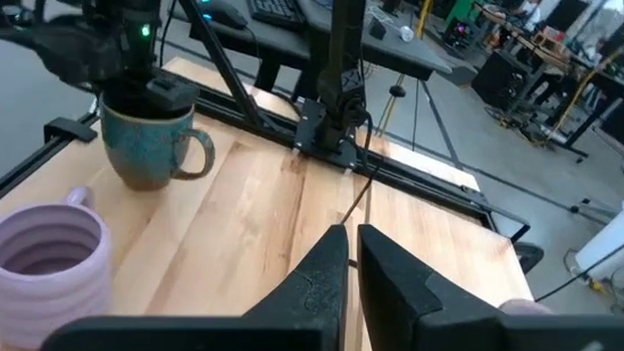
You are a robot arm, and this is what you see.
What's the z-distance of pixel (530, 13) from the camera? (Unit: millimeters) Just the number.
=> 4854
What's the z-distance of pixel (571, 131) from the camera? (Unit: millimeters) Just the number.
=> 4081
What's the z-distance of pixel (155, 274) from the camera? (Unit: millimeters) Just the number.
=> 410
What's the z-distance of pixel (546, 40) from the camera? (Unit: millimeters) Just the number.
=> 4283
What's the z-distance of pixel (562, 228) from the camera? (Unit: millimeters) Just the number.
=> 2726
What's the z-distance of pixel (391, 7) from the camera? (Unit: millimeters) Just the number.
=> 1109
